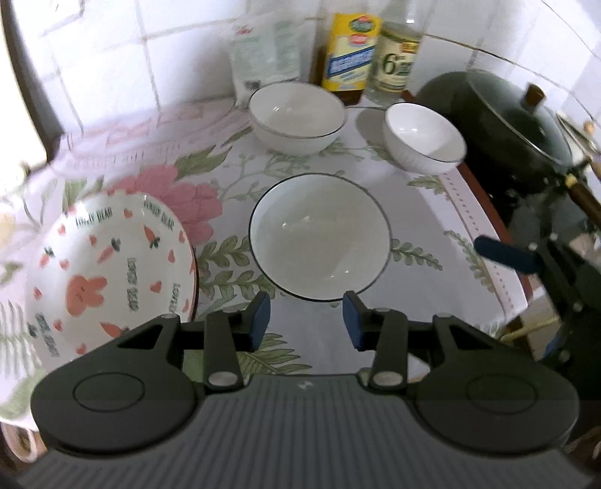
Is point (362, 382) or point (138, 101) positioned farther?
point (138, 101)

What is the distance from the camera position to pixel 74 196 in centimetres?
28.4

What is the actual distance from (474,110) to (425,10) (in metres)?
0.193

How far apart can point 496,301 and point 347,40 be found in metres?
0.385

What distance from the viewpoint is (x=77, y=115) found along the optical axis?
0.322 metres

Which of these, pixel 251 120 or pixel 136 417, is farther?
pixel 251 120

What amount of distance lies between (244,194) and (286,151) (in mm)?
71

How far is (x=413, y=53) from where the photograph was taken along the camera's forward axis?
34.8 cm

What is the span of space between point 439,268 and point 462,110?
28.9 cm

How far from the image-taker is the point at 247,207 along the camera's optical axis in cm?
30.1

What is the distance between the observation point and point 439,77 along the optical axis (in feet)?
1.519

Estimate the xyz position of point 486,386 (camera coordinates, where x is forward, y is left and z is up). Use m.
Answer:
(0.052, -0.044, -0.036)

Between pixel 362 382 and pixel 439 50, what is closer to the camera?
pixel 362 382

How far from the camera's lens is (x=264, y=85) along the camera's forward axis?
325 millimetres

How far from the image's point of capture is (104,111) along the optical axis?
13.48 inches

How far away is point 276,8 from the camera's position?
0.986 ft

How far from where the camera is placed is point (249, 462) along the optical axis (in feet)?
0.124

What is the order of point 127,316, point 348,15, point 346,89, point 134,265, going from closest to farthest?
point 127,316 → point 134,265 → point 348,15 → point 346,89

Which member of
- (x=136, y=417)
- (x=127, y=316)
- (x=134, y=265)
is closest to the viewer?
(x=136, y=417)

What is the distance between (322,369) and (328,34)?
1.424 ft

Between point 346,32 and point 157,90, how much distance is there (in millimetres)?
292

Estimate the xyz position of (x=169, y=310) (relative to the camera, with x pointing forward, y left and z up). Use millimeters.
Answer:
(218, 116, -63)

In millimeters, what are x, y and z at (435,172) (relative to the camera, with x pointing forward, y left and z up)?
(329, -167, 82)
